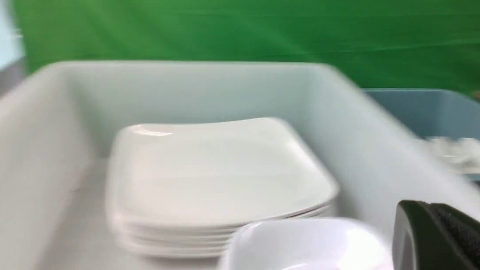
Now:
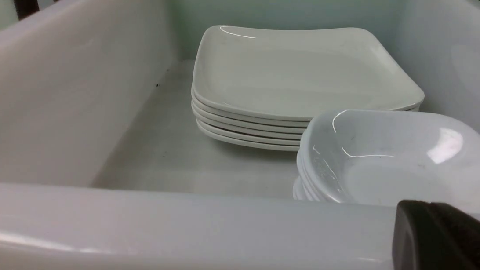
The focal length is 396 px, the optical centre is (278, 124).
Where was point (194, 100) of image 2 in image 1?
[112, 217]
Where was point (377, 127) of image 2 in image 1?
[294, 237]
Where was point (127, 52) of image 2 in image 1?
[38, 168]
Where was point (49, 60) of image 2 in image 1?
out of view
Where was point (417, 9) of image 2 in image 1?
[321, 99]
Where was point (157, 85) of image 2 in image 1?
[71, 192]
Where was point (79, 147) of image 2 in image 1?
out of view
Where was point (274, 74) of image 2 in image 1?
[195, 174]
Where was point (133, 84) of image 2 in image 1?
[45, 199]
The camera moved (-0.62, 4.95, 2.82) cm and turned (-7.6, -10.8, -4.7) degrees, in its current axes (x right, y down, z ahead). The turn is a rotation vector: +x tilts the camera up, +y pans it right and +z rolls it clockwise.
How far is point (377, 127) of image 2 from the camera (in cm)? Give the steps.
Match in image 1: (294, 237)
Lens distortion: small
Corrected for the turn = (294, 237) rotated by (7.6, 10.8, 4.7) degrees = (361, 188)
Shift in y = 188 − 127 = 61 px
Pixels from centre = 188 − 124 = 64 px
Depth = (focal length × move down − pixels from centre × move ahead) / shift = (396 × 4.95 − 64 × 2.82) / 61 = (1960.2 − 180.48) / 61 = 1779.72 / 61 = 29.2 cm
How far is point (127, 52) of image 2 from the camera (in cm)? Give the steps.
Match in image 1: (38, 168)
Lens distortion: small
Corrected for the turn = (38, 168) rotated by (7.6, 10.8, 4.7) degrees = (131, 99)
Shift in y = 99 − 52 = 47 px
Pixels from centre = 99 − 124 = -25 px
Depth = (focal length × move down − pixels from centre × move ahead) / shift = (396 × 4.95 − (-25) × 2.82) / 47 = (1960.2 − (-70.5)) / 47 = 2030.7 / 47 = 43.2 cm
